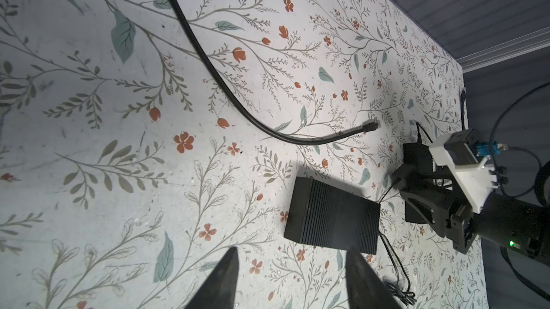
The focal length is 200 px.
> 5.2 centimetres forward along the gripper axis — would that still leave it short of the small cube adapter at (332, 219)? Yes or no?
yes
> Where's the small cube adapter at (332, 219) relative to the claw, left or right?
The small cube adapter at (332, 219)? right.
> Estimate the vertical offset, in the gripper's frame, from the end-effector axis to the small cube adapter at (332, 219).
Shift 9.8 centimetres down.
